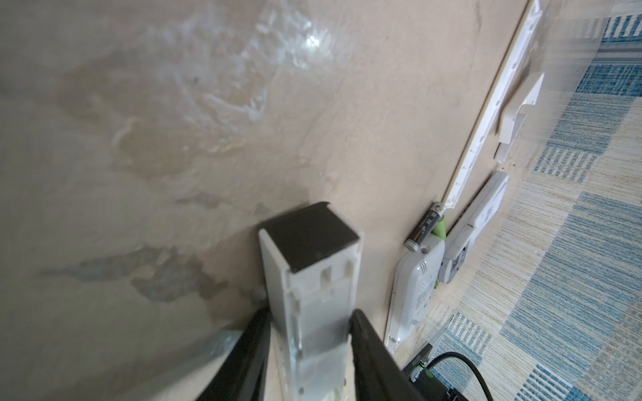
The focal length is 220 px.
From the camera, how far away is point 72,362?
0.055m

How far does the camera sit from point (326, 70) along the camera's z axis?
7.0cm

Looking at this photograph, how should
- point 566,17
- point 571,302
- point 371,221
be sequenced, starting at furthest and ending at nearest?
point 571,302 → point 566,17 → point 371,221

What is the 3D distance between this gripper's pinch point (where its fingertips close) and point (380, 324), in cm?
14.8

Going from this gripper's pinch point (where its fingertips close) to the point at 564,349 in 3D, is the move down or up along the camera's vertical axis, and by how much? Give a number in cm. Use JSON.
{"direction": "down", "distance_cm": 29.2}

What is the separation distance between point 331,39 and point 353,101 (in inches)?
0.83

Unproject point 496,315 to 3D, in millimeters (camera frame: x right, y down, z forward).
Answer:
(520, 317, 620)

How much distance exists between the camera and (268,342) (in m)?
0.092

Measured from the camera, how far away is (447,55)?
0.368 feet

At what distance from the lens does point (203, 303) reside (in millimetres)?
74

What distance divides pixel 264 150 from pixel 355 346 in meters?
0.069

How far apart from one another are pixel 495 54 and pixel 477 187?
151 mm

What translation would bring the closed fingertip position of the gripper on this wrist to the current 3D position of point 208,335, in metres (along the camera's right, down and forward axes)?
(-0.035, -0.004, -0.014)

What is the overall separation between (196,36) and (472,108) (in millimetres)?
181

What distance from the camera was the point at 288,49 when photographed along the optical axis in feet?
0.198

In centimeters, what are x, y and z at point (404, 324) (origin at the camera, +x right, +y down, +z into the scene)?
(8.7, 11.1, 20.3)

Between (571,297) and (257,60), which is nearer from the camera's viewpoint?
(257,60)

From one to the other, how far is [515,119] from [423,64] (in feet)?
0.694

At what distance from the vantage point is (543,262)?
568 mm

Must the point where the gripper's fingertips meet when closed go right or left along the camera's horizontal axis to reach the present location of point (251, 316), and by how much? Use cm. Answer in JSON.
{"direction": "left", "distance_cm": 2.2}

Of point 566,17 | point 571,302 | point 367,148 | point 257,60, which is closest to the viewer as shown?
point 257,60

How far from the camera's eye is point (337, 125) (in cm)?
8.2

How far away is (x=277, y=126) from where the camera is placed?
6.7cm

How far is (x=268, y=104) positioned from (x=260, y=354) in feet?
0.259

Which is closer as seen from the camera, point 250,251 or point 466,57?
point 250,251

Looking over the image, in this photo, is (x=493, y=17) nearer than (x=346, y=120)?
No

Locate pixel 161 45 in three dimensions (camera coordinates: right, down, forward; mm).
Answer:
(-29, -27, 44)
